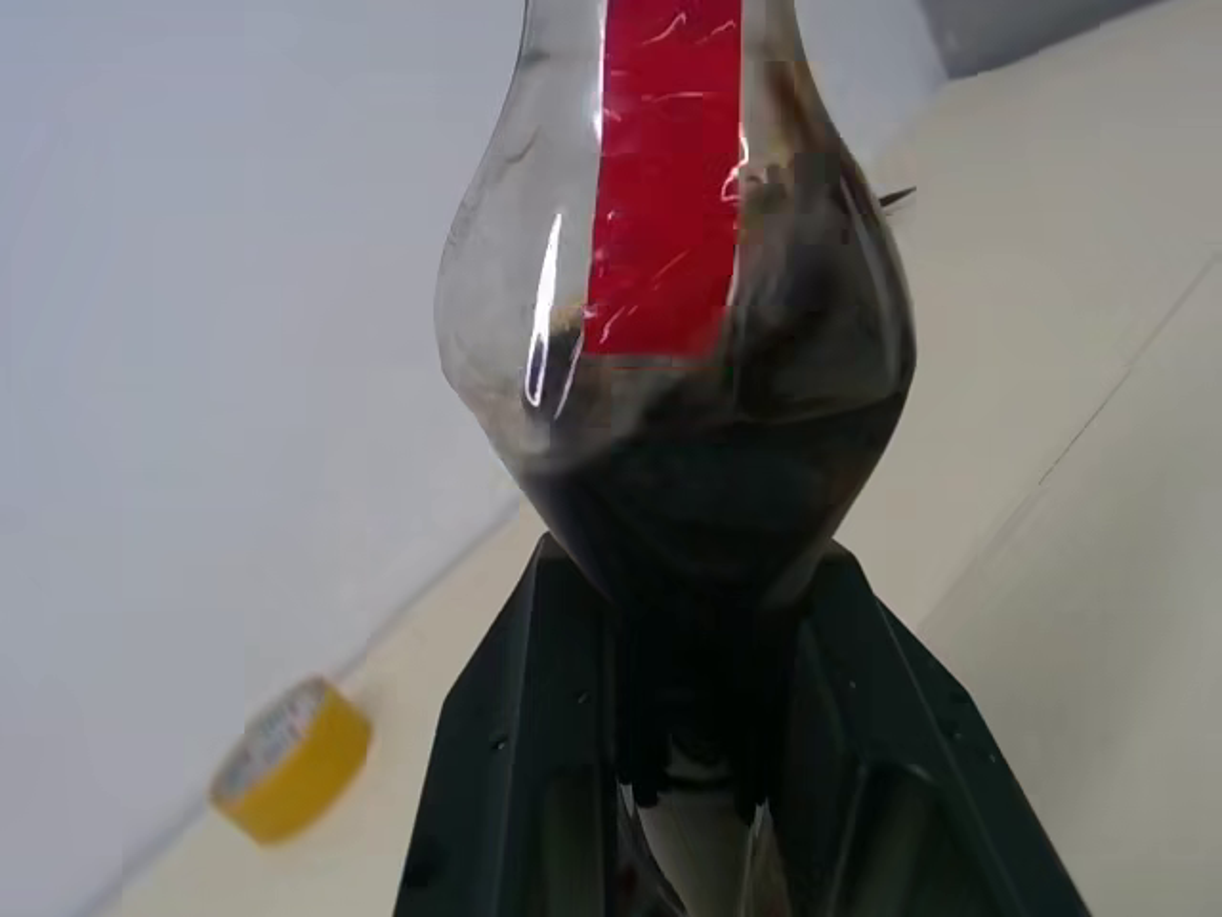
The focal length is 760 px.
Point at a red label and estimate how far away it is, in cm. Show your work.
Position in the image: (673, 52)
Edges: (601, 172), (736, 182)
Size in pixels = √((736 - 601)² + (182 - 172)²) = 135 px
Actual size ≈ 1.0 cm
Distance = focal length × actual size / size in pixels = 760 × 1.0 / 135 = 5.6 cm
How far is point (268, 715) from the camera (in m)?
0.455
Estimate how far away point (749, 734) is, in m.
0.070
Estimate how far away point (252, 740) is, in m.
0.438
